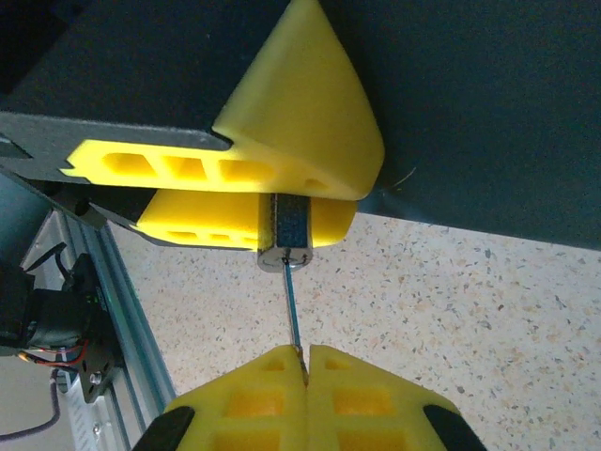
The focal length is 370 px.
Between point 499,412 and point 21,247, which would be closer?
point 499,412

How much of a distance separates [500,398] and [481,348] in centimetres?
2.5

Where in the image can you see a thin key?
(293, 314)

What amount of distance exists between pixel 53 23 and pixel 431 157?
8.2 cm

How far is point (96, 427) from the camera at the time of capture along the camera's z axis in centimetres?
38.8

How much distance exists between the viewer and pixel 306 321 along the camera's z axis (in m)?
0.264

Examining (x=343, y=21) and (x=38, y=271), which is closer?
(x=343, y=21)

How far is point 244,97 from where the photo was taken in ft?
0.200

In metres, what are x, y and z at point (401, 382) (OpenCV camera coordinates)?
(0.019, 0.030, 0.070)

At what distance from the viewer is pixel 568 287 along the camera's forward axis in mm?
176

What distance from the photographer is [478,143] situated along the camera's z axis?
0.065 m

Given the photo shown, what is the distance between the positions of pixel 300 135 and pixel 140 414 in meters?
0.381

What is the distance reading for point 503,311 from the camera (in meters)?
0.190

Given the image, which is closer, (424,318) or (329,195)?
(329,195)

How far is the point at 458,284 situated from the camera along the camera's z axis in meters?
0.207

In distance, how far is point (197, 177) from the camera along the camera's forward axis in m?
0.075

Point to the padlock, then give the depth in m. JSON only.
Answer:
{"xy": [286, 233], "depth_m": 0.081}

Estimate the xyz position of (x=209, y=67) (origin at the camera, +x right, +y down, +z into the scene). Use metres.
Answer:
(-0.015, -0.027, 0.062)
